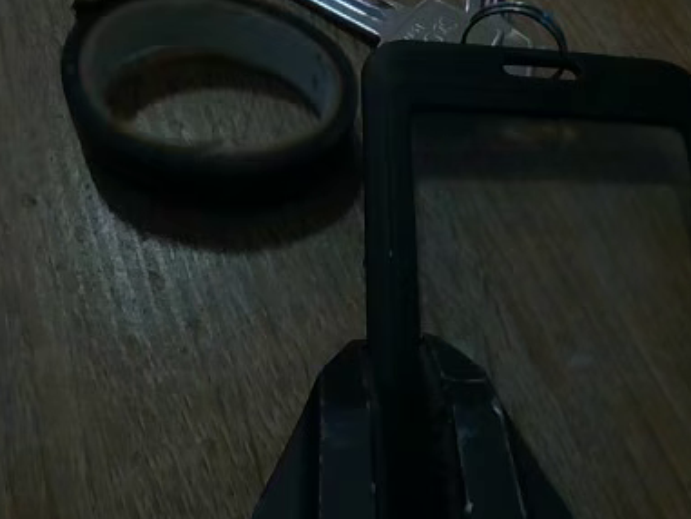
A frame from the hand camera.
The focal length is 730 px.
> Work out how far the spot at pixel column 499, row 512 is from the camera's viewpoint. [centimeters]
7.2 centimetres
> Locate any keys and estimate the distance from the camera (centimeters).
column 392, row 13, 14.3 centimetres
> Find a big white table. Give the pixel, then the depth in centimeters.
The camera can't see the big white table from here.
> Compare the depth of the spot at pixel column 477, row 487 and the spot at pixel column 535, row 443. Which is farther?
The spot at pixel column 535, row 443
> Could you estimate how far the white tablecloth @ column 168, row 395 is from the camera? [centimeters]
I can't spot any white tablecloth.
